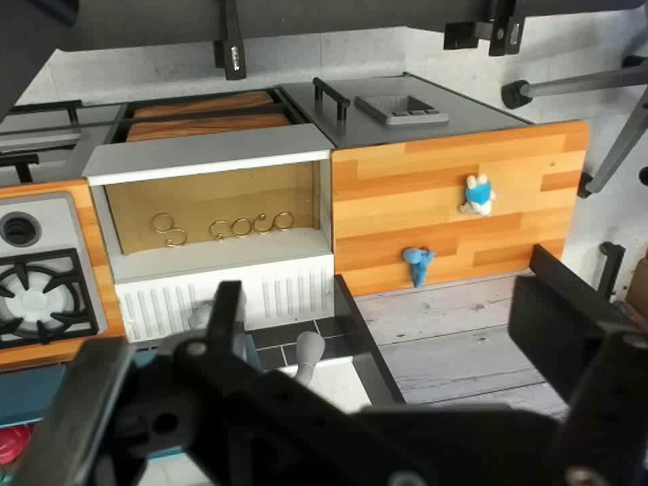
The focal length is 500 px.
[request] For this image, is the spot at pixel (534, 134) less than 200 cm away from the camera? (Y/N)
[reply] Y
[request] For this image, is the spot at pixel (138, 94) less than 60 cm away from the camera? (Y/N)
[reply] N
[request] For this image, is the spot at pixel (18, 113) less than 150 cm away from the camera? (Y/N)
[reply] Y
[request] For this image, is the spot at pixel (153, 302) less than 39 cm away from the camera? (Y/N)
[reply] N
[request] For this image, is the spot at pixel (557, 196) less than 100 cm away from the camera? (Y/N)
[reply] Y
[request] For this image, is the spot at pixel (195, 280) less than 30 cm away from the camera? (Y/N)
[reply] N
